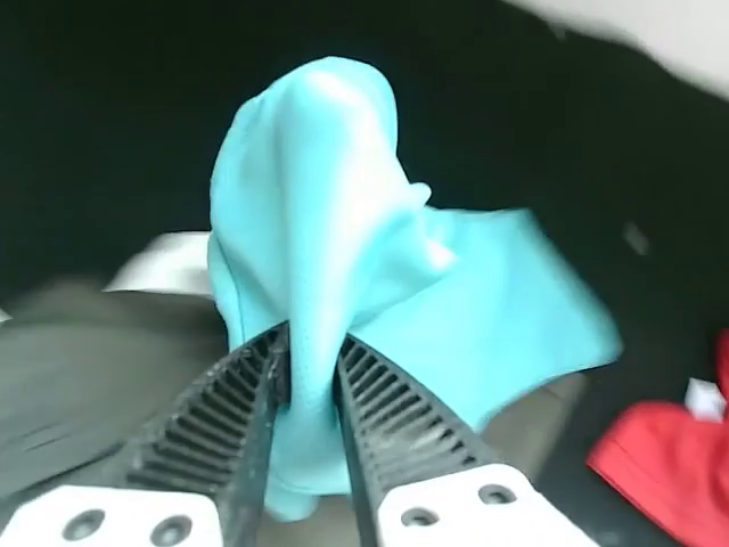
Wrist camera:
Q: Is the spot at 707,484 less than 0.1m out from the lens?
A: No
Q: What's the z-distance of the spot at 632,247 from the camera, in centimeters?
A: 31cm
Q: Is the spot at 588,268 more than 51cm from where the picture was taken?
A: No
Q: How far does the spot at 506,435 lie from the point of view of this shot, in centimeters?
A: 28cm
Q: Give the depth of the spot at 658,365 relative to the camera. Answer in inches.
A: 11in
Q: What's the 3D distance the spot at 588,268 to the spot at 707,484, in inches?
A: 5in
